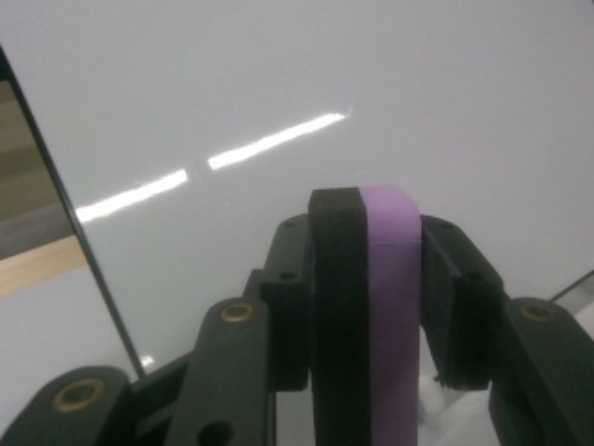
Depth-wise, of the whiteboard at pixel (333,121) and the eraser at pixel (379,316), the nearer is the eraser.
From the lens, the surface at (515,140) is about 258 millimetres away.
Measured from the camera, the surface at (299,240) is 93 millimetres away.
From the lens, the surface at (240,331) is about 67 millimetres away.
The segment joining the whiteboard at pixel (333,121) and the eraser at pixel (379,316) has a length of 158 millimetres.
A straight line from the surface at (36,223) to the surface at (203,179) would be 1973 millimetres long.
